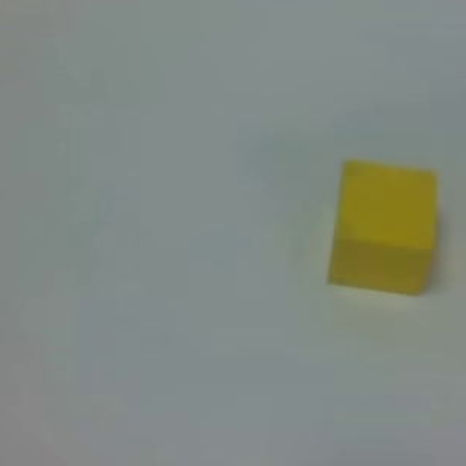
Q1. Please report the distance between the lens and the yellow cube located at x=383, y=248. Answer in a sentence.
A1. Looking through the camera, the yellow cube located at x=383, y=248 is about 0.378 meters away.

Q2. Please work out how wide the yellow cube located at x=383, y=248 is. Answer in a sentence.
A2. A grasp on the yellow cube located at x=383, y=248 requires a jaw opening of about 0.040 meters.

